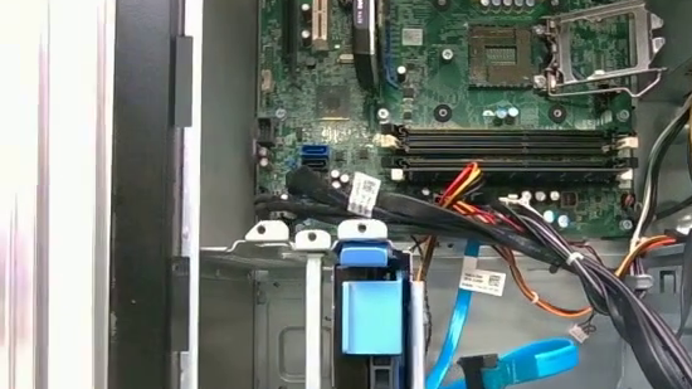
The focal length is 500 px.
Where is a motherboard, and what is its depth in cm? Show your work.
Position in the image: (407, 71)
Edge pixels: (258, 92), (633, 101)
Span in the image = sqrt((633 - 258)^2 + (101 - 92)^2) = 375 px
Physical span ≈ 24.5 cm
Depth = focal length * physical span / span in the image = 500 * 24.5 / 375 = 32.7 cm
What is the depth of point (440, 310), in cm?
33.4
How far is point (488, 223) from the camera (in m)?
0.268
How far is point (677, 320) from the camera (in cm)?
25.3
